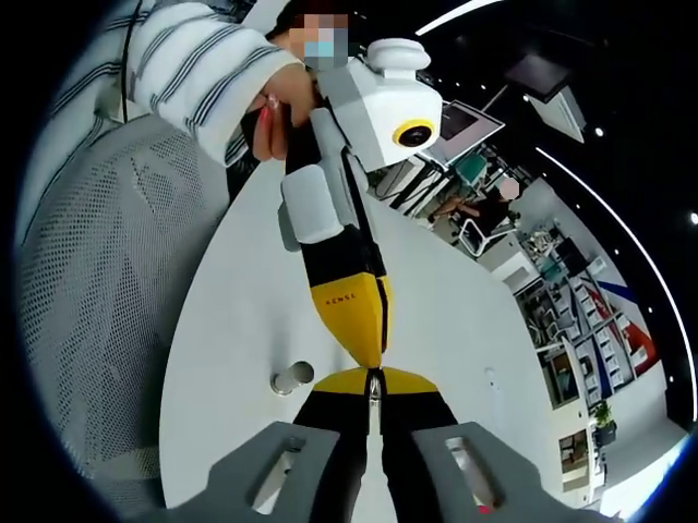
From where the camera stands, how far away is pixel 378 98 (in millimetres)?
95

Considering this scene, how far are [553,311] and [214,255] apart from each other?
5.43 metres

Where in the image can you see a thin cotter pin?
(374, 386)

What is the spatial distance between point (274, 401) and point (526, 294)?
17.782 ft

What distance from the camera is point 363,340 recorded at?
4.07 inches

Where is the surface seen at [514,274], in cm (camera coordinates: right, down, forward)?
(249.8, 12.8, 325.8)

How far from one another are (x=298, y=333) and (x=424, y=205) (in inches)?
89.74

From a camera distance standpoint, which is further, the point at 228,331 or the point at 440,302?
the point at 440,302

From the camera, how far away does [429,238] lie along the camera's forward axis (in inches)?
26.27

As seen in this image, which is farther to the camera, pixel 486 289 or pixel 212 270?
pixel 486 289

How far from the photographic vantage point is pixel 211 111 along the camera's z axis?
100 millimetres

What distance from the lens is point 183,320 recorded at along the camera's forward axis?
17.5cm

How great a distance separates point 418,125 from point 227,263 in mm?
250

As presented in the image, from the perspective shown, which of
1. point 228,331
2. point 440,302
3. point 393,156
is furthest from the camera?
point 440,302

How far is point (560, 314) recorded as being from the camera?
11.394ft

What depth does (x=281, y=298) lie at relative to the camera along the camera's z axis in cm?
26.9

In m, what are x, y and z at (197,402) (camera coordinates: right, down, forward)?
(-0.149, 0.123, 0.140)

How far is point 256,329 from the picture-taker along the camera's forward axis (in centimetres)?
22.5
